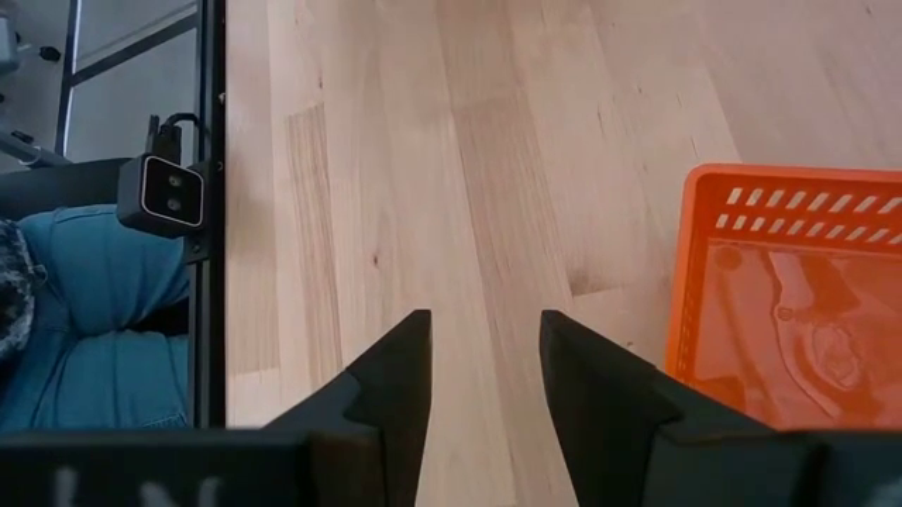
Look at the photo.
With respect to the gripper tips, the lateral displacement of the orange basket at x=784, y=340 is 14 cm to the right.
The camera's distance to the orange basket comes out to 20 cm.
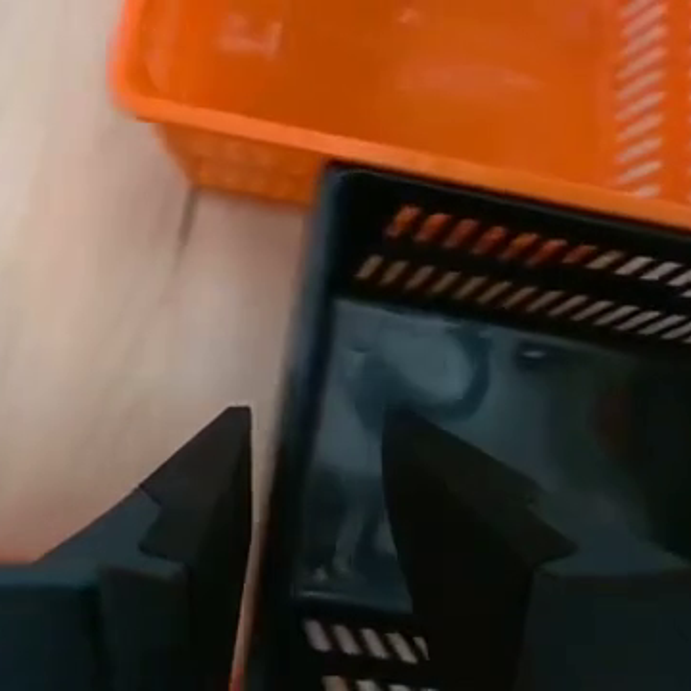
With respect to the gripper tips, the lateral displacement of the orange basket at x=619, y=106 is 10 cm to the right.
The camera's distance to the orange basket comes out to 19 cm.
